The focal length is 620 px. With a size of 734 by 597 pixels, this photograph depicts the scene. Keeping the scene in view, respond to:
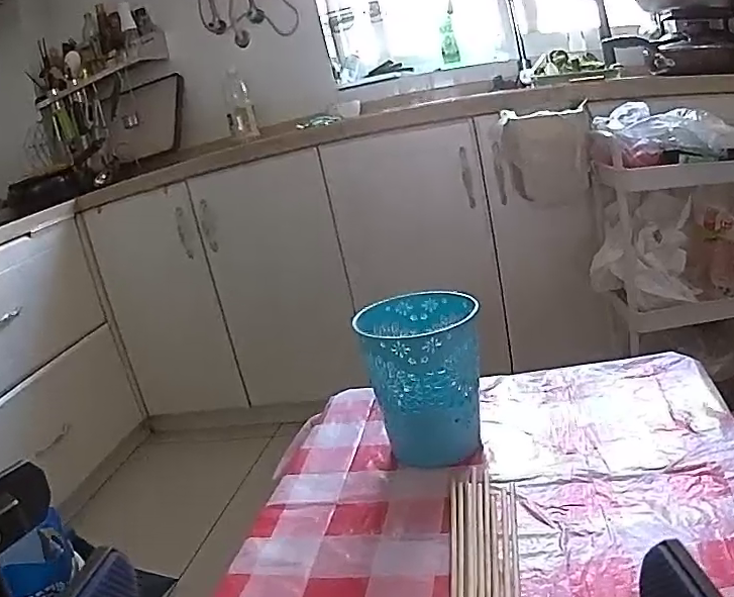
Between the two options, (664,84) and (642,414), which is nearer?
(642,414)

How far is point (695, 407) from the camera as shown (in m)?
0.62

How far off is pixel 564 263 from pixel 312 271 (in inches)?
24.53

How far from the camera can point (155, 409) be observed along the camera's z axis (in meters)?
1.84

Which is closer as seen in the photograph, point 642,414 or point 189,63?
point 642,414

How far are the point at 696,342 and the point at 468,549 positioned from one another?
37.73 inches

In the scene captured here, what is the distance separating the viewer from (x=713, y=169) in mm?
1014

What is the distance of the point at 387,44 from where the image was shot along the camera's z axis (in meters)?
1.93

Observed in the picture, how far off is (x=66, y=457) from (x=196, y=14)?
4.842ft

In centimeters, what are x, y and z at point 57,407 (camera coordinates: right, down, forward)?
(-82.7, 26.7, 148.7)

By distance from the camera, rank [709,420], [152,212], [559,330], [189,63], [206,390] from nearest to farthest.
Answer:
[709,420]
[559,330]
[152,212]
[206,390]
[189,63]

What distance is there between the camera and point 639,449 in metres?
0.58

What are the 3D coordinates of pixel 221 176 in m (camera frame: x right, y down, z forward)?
(-0.369, -0.317, 1.539)

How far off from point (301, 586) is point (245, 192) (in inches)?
47.06

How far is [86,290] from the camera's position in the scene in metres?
1.67

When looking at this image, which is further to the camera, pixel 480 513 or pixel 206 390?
pixel 206 390

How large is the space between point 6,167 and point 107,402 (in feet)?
3.39

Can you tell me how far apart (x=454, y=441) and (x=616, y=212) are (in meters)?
0.77

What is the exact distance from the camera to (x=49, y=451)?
1.43 meters

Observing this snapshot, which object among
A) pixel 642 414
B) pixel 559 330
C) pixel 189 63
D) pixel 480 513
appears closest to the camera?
pixel 480 513

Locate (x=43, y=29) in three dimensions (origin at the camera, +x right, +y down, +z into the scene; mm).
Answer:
(-1227, -1065, 1991)

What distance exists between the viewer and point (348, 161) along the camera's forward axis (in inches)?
57.48

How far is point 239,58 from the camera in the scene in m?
1.96
